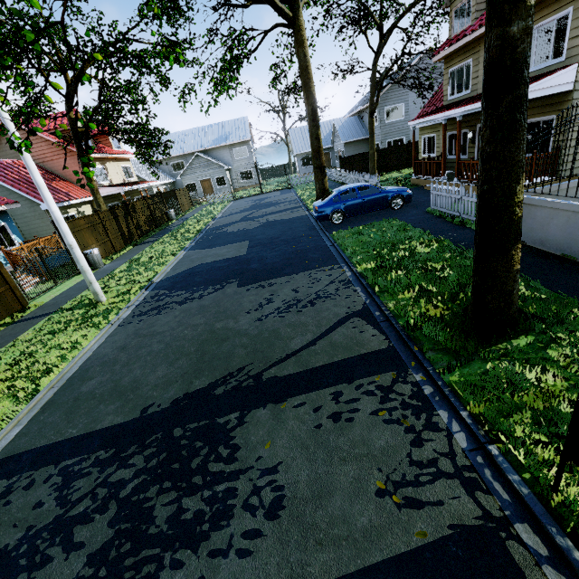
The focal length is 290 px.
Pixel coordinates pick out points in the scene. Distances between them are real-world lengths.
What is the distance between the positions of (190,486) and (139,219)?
21.2m

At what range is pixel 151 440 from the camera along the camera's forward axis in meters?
4.15

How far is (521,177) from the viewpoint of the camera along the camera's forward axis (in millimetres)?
3803

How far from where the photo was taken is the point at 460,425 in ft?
11.3

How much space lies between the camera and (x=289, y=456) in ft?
11.5

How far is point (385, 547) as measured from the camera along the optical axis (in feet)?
8.37

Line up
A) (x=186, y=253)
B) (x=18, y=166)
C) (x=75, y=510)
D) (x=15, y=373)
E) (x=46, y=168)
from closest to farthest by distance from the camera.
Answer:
1. (x=75, y=510)
2. (x=15, y=373)
3. (x=186, y=253)
4. (x=18, y=166)
5. (x=46, y=168)

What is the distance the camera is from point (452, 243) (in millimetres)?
8000

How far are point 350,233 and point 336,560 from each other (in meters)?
9.93

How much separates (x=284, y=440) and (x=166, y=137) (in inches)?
1934

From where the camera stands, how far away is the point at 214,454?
12.2ft

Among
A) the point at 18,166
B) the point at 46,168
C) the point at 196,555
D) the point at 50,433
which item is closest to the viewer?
the point at 196,555

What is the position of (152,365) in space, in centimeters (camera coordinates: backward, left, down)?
(-588, 278, 155)

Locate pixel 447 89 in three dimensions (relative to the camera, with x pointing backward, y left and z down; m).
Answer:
(-15.92, -8.68, -11.02)

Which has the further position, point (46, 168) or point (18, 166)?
point (46, 168)

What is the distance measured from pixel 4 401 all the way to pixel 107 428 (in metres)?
3.04

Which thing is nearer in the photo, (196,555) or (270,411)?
(196,555)

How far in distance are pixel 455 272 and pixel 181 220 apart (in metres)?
24.0

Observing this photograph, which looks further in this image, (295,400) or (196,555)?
(295,400)

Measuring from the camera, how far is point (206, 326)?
274 inches

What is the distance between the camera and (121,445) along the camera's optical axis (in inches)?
164

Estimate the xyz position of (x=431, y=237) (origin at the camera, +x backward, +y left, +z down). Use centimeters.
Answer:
(-896, -438, -161)

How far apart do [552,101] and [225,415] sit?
14732 millimetres
